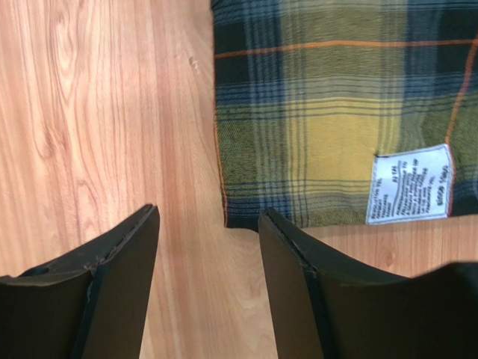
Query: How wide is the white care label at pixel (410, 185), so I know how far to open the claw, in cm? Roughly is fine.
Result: 5 cm.
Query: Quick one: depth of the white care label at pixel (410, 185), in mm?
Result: 174 mm.
